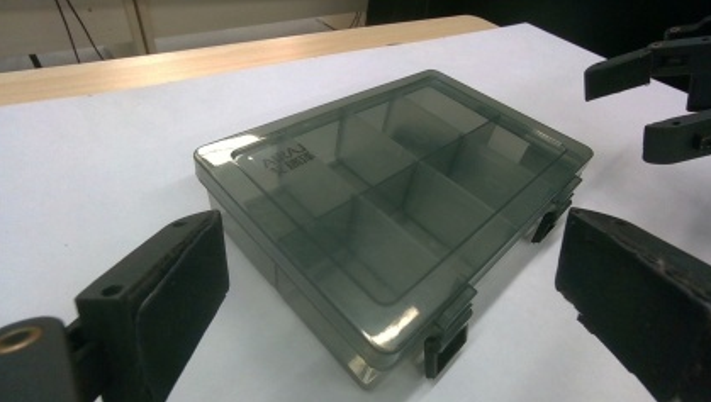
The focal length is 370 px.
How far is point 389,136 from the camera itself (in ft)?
0.735

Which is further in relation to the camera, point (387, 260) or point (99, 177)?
point (99, 177)

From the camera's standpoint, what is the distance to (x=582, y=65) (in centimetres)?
48.0

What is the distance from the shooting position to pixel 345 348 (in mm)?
153

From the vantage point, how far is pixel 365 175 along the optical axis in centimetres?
19.3

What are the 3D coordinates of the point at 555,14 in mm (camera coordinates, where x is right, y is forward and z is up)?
(536, 981, 500)

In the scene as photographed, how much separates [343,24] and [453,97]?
191.7 centimetres

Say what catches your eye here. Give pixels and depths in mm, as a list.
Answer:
- box [386, 202]: 184 mm

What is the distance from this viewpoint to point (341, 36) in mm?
487

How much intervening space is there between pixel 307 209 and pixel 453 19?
571 mm

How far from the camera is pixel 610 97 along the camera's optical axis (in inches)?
16.43

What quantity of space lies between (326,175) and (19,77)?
32.1 centimetres

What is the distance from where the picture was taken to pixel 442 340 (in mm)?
147

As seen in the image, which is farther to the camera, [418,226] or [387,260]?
[418,226]

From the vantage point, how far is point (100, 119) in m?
0.258

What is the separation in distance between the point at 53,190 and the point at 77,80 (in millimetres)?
178

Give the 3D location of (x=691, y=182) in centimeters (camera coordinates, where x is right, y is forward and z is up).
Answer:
(29.0, 31.6, 1.6)

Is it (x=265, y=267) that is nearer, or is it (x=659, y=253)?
(x=659, y=253)
